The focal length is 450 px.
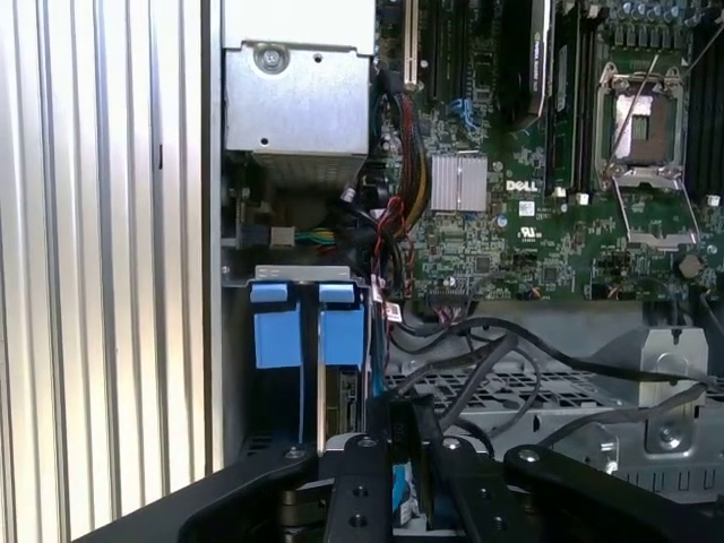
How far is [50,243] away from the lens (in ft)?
1.097

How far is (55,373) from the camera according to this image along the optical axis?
0.341 meters

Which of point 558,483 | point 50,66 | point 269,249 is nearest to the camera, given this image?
point 558,483

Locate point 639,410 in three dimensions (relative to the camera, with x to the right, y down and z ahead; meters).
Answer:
(0.163, 0.077, 0.259)

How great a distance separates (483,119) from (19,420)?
0.425 m

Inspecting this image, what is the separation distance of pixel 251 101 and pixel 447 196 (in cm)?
19.2

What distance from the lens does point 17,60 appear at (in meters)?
0.325

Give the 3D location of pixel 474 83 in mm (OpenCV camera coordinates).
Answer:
(88, -151, 345)

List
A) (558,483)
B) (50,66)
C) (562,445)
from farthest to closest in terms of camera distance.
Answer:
(50,66)
(562,445)
(558,483)

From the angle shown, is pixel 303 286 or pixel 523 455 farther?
pixel 303 286

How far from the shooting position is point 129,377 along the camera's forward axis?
0.348 metres

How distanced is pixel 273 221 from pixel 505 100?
0.187 meters

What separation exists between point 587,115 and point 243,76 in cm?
28.3

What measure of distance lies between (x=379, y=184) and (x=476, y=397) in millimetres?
164

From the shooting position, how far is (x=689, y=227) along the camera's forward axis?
0.367 metres

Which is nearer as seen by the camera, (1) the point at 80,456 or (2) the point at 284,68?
(2) the point at 284,68

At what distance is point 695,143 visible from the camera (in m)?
0.369

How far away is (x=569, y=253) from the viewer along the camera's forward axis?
368 mm

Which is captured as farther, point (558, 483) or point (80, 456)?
point (80, 456)

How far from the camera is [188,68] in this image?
344mm

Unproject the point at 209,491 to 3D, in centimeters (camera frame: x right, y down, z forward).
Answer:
(-3.0, 4.2, 8.8)

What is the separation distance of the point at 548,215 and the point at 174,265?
30.0 centimetres

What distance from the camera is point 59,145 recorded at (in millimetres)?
332
